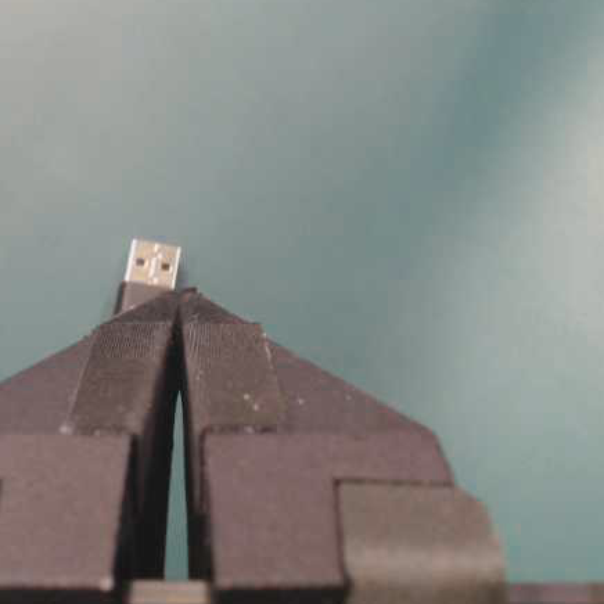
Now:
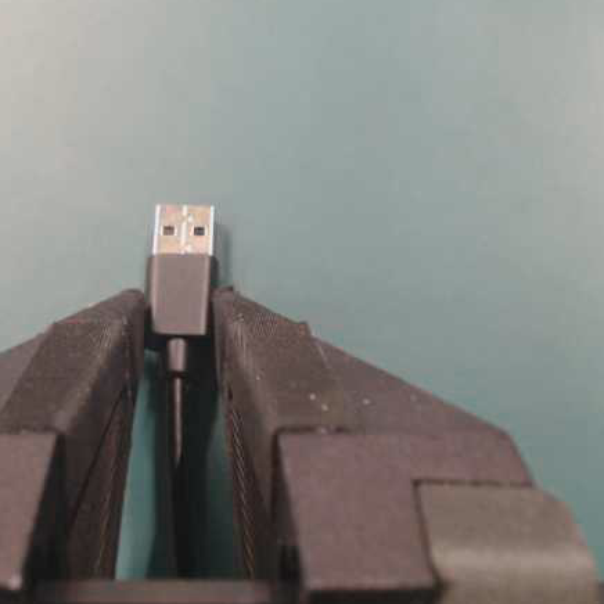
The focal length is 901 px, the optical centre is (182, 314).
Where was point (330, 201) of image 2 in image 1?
[228, 275]
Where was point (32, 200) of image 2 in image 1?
[10, 211]
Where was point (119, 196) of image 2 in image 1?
[77, 227]
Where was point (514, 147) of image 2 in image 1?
[361, 275]
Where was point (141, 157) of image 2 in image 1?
[100, 205]
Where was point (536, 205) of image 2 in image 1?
[366, 318]
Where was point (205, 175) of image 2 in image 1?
[144, 231]
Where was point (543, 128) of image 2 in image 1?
[383, 268]
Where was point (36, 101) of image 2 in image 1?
[30, 141]
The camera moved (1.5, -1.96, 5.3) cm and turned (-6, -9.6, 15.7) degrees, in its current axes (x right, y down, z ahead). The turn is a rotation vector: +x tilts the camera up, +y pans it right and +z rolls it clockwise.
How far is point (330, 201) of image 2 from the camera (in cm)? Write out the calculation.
Match in image 1: (228, 275)
Lens distortion: small
Corrected for the turn = (228, 275) rotated by (6, 9.6, -15.7) degrees = (356, 146)
Shift in y = 146 - 201 = -55 px
Pixels from centre = 146 - 314 = -168 px
Depth = (focal length * move down - pixels from centre * move ahead) / shift = (901 * (-1.96) - (-168) * 5.3) / (-55) = (-1765.96 - (-890.4)) / (-55) = -875.56 / (-55) = 15.9 cm
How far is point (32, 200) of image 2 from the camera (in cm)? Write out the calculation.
Match in image 1: (10, 211)
Lens distortion: small
Corrected for the turn = (10, 211) rotated by (6, 9.6, -15.7) degrees = (126, 148)
Shift in x = 126 - 32 = 94 px
Pixels from centre = 126 - 182 = -56 px
Depth = (focal length * move right - pixels from centre * move ahead) / shift = (901 * 1.5 - (-56) * 5.3) / 94 = (1351.5 - (-296.8)) / 94 = 1648.3 / 94 = 17.5 cm
